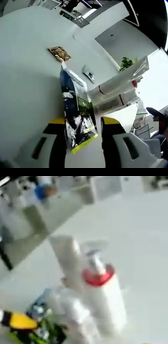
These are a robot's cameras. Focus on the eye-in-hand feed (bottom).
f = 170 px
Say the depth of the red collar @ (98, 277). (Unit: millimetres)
Around 232 millimetres.
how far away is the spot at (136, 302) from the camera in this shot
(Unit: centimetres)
Around 33.3 centimetres.
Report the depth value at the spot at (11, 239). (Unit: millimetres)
Around 3669 millimetres.
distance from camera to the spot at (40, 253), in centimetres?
Around 74.3 centimetres.
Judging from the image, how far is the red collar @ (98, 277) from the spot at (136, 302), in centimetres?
Around 14.8 centimetres.
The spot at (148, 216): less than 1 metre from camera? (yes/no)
Yes.
